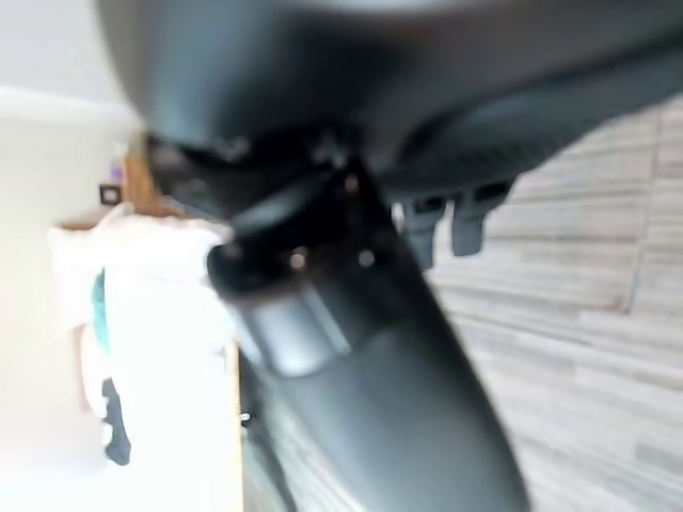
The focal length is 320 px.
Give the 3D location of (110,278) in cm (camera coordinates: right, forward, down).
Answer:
(-71.4, 100.1, 3.7)

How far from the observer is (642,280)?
56.2 centimetres

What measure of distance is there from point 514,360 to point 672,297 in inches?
12.15

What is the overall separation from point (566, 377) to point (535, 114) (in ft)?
2.57

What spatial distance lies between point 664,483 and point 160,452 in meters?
1.35

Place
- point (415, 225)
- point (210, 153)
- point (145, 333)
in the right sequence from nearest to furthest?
point (210, 153) → point (415, 225) → point (145, 333)

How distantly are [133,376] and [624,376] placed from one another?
1267 millimetres

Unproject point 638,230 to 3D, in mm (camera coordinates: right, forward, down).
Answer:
(522, 562, -64)

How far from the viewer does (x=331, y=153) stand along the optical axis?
0.06 m

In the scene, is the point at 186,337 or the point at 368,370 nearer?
the point at 368,370

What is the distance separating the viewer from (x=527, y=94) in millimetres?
56

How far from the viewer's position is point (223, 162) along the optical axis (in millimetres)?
62

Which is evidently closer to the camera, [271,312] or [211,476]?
[271,312]

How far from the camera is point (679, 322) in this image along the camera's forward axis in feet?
1.73

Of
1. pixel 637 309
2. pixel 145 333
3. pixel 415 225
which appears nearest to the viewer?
pixel 415 225

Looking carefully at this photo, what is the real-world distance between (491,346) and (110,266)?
1114 mm

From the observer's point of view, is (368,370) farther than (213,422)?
No

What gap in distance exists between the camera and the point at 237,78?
0.05m

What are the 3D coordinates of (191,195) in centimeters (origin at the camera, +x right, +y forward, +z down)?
(-3.0, 6.6, -1.5)

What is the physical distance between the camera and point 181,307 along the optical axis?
3.427ft

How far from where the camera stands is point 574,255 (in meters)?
0.64

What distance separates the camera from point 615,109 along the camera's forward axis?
0.202 ft

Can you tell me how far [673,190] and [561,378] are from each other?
1.301 ft
